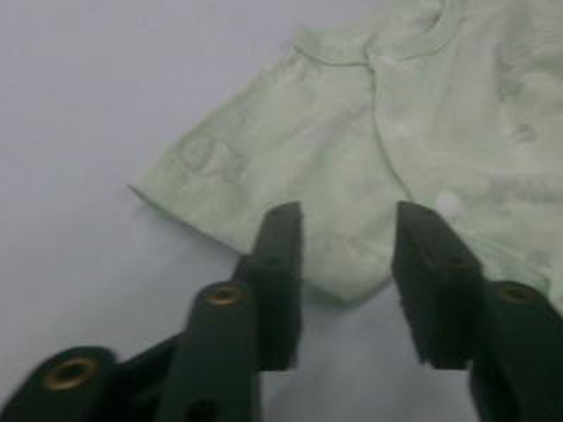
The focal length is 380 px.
[request] From the camera, how far is the sleeve hem at pixel (326, 264)?
[reply] 12.5 centimetres.
[request] Can you tell if point (64, 65) is closer to the camera than point (124, 162)?
[reply] No.
[request] At what distance from the camera does point (64, 83) appear?
[reply] 17.8 centimetres.
[request] Which object has the greater depth, point (319, 27) or point (352, 343)?
[reply] Point (319, 27).
[request] Point (138, 178) or point (303, 403), farther from camera?
[reply] Point (138, 178).
[request] Using depth, how far is point (138, 178) from the sleeve hem at pixel (326, 264)?
[reply] 7.6 centimetres.
[request] I want to know how far point (64, 65) is from point (319, 27).
[reply] 12.6 centimetres.
